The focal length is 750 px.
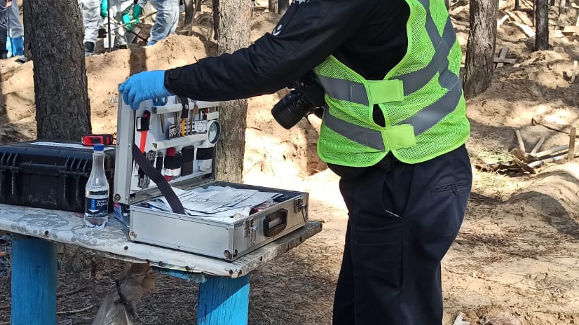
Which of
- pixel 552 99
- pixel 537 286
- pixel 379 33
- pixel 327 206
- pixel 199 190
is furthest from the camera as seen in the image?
pixel 552 99

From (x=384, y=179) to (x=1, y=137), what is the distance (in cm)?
685

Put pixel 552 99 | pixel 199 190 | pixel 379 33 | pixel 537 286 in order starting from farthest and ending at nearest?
pixel 552 99, pixel 537 286, pixel 199 190, pixel 379 33

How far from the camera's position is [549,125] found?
34.6ft

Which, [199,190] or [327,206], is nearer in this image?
[199,190]

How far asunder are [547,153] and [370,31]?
23.5ft

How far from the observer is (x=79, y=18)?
481cm

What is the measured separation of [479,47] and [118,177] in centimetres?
976

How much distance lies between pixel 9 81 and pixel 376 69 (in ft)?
29.9

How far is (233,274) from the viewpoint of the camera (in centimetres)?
220

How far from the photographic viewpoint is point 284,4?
1861cm

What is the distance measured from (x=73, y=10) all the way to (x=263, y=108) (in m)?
4.09

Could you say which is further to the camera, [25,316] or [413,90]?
[25,316]

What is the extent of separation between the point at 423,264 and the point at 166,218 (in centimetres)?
81

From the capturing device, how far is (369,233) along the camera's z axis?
233cm

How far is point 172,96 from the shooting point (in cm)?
255

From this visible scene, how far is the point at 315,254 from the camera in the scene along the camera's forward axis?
5.40m

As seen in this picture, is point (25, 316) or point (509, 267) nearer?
point (25, 316)

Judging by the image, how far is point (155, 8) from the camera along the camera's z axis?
14393 mm

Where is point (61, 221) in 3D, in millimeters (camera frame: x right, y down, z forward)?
(-812, 211, 2619)

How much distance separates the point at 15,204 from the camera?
285cm

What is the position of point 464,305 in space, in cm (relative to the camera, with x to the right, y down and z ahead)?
(99, 81, 434)

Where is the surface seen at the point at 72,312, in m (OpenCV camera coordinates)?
(-1.20, 0.83, 4.09)
